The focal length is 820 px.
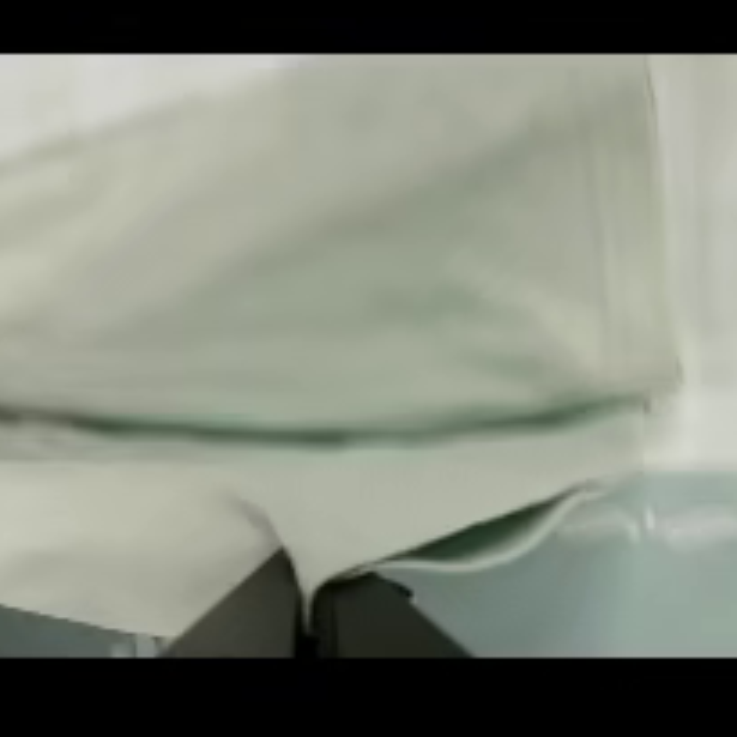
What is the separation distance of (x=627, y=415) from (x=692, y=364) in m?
0.026

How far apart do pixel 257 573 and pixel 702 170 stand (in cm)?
20.4

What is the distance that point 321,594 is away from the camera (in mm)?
169

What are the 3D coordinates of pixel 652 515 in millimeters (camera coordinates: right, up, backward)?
(97, -51, -289)

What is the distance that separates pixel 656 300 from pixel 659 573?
0.093 meters

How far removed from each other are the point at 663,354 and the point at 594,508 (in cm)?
5.8

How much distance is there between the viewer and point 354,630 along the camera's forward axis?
0.470 ft

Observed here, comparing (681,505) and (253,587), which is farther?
(681,505)

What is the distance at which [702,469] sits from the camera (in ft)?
0.927

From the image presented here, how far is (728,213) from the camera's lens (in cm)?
27.8

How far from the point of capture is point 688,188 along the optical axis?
11.16 inches

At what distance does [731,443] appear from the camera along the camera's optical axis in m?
0.278

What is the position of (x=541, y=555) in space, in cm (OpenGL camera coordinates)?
(6.2, -6.8, -30.1)

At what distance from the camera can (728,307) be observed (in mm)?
279

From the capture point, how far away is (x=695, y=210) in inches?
11.13

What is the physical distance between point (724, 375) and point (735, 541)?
2.13 inches

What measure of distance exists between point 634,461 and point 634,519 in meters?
0.020

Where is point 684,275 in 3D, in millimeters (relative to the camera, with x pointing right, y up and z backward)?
(104, 31, -285)

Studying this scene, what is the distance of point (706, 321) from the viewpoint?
0.924 feet

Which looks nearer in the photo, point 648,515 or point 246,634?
point 246,634
